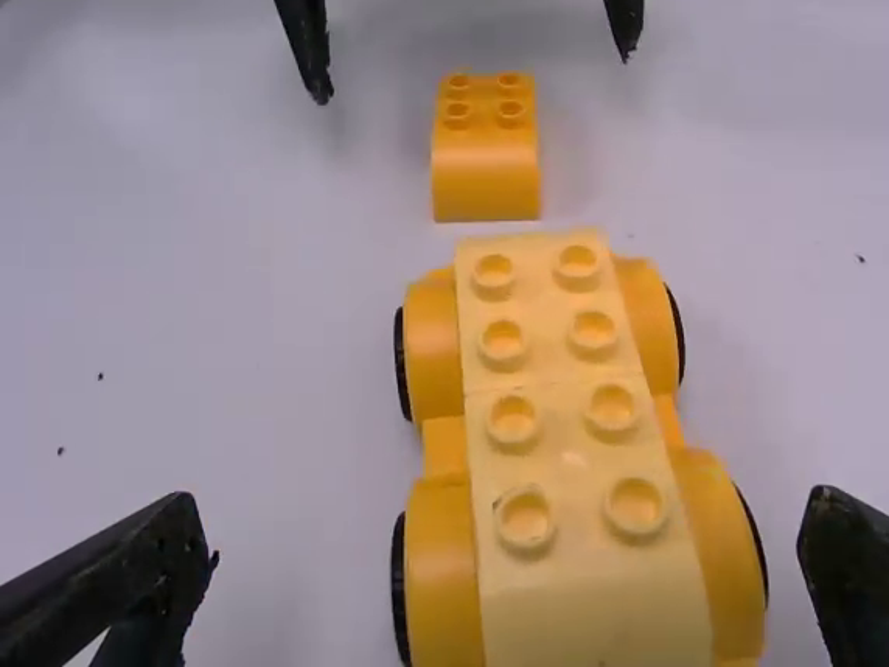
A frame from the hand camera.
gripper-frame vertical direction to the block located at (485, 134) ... Up.
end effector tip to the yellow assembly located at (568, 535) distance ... 1.1 centimetres.
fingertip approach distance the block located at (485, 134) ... 11.4 centimetres.
